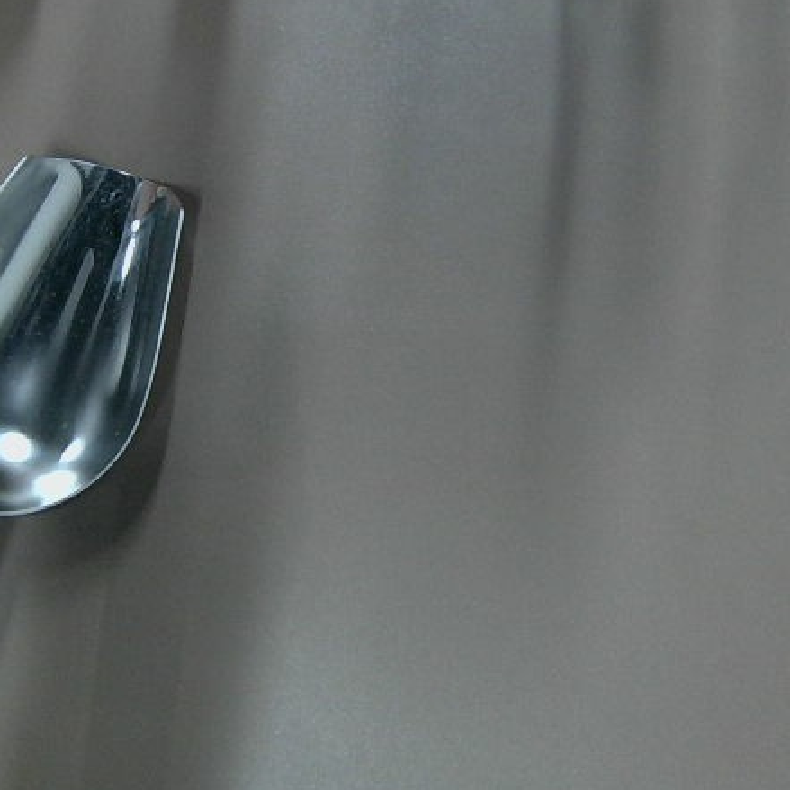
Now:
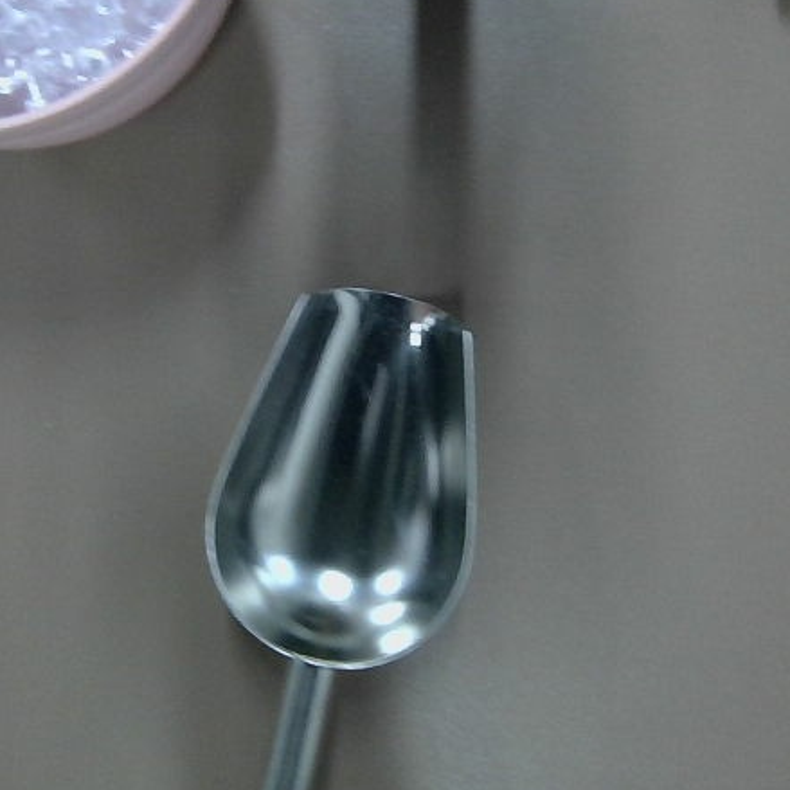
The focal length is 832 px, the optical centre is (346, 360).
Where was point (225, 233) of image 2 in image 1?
out of view
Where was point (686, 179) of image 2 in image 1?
[437, 92]
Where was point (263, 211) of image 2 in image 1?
[13, 75]
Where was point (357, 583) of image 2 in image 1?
[37, 448]
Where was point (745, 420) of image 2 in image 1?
[464, 335]
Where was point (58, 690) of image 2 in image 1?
out of view
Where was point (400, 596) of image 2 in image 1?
[78, 464]
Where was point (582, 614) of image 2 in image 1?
[280, 510]
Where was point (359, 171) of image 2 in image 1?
[115, 47]
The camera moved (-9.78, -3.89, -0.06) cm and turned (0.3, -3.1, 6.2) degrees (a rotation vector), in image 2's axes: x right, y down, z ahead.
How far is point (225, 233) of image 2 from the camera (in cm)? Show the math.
In image 1: out of view, so can't triangulate
Estimated depth ≈ 36.1 cm
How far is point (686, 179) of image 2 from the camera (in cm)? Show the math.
In image 1: (437, 92)
Lens distortion: small
Corrected for the turn = (437, 92) rotated by (-0.3, 3.1, -6.2) degrees = (453, 84)
Parallax in x = 453 - 686 = -233 px
Pixels from centre = 453 - 346 = 107 px
Depth = (focal length · move right - pixels from centre · move ahead) / parallax = (832 · (-9.78) - 107 · (-0.06)) / (-233) = (-8136.96 - (-6.42)) / (-233) = -8130.54 / (-233) = 34.9 cm
